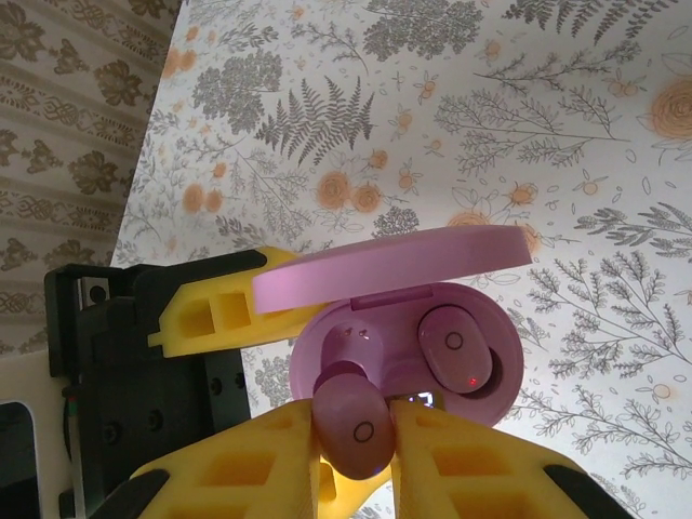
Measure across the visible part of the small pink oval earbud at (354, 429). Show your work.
Actual size ~ 2.1 cm
Edges: (338, 374), (369, 477)
Size in the image = sqrt((369 - 338)**2 + (477 - 374)**2) = 108 px
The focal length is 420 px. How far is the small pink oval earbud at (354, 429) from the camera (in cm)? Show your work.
Distance from the camera = focal length * actual size / size in the image = 420 * 2.1 / 108 = 8.2 cm
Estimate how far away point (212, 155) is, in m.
0.535
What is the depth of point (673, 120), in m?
0.293
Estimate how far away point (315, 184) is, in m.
0.447
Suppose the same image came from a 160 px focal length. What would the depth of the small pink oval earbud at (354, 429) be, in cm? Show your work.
Distance from the camera = focal length * actual size / size in the image = 160 * 2.1 / 108 = 3.1 cm
